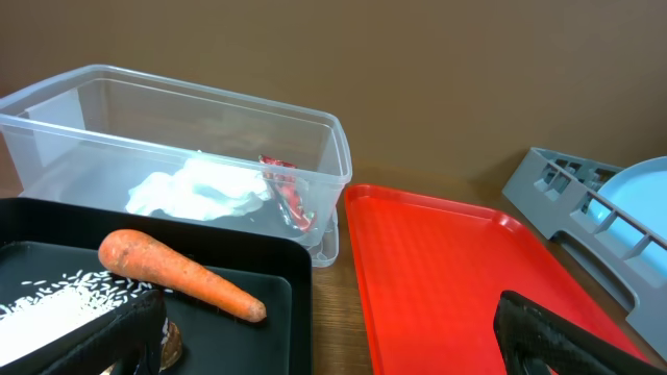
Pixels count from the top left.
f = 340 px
Q1. If I'm looking through this camera, how far away is pixel (x=508, y=339)? Roughly is fine.
A1. 9 cm.

Q2. How far away from the viewer does pixel (x=149, y=174) sit? Roughly is fine.
A2. 31 cm.

Q3. Where in the image do you see a carrot, and how far from the camera (in centimeters)? Write "not visible" for anything that's not in the picture.
A3. (x=178, y=273), 27 cm

